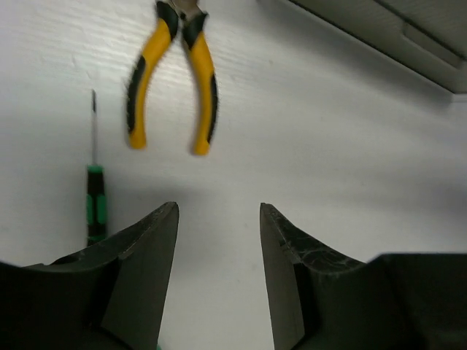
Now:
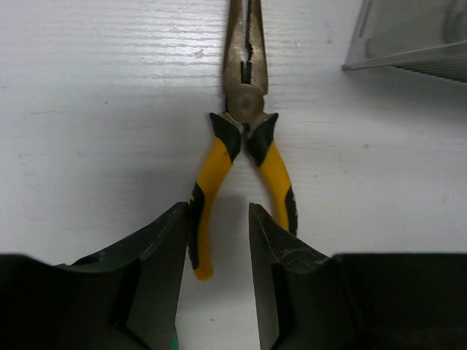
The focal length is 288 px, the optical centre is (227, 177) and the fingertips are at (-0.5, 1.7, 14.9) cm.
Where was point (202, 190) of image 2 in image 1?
[145, 59]
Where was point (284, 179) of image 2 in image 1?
[209, 64]
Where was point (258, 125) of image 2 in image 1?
[193, 18]
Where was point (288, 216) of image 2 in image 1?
[211, 95]
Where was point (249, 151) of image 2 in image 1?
[183, 36]
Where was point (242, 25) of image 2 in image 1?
out of view
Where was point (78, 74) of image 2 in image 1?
out of view
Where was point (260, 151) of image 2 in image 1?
[192, 37]
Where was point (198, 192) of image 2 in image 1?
[141, 62]
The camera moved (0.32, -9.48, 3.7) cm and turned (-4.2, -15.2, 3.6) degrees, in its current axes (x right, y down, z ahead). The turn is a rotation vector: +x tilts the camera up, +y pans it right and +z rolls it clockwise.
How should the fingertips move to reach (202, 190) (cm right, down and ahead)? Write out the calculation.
Match in image 1: (145, 59)
Lens distortion: small
With the camera's turn undone = (145, 59) rotated by (4.2, 15.2, -3.6) degrees = (214, 42)
Shift in y = 42 − 190 = -148 px
Pixels from centre = 42 − 177 = -135 px
Depth = (focal length × move down − pixels from centre × move ahead) / shift = (288 × (-9.48) − (-135) × 3.7) / (-148) = (-2730.24 − (-499.5)) / (-148) = -2230.74 / (-148) = 15.1 cm
Right of the camera = (x − centre x) × depth / focal length = (202 − 227) × 15.1 / 288 = -1.3 cm
Down from the camera = (y − centre y) × depth / focal length = (190 − 177) × 15.1 / 288 = 0.7 cm
From the fingertips = (right, down, depth) − fingertips = (-1.3, 0.7, 15.1) − (-0.5, 1.7, 14.9) = (-0.8, -1.0, 0.2) cm
Between the fingers? maybe
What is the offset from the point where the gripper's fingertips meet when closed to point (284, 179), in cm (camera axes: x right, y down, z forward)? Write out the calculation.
Match in image 1: (209, 64)
Lens distortion: small
With the camera's turn undone = (209, 64) rotated by (4.2, 15.2, -3.6) degrees = (279, 36)
Shift in y = 36 − 179 = -143 px
Pixels from centre = 36 − 177 = -141 px
Depth = (focal length × move down − pixels from centre × move ahead) / shift = (288 × (-9.48) − (-141) × 3.7) / (-143) = (-2730.24 − (-521.7)) / (-143) = -2208.54 / (-143) = 15.4 cm
Right of the camera = (x − centre x) × depth / focal length = (284 − 227) × 15.4 / 288 = 3.0 cm
Down from the camera = (y − centre y) × depth / focal length = (179 − 177) × 15.4 / 288 = 0.1 cm
From the fingertips = (right, down, depth) − fingertips = (3.0, 0.1, 15.4) − (-0.5, 1.7, 14.9) = (3.5, -1.6, 0.5) cm
Between the fingers? no
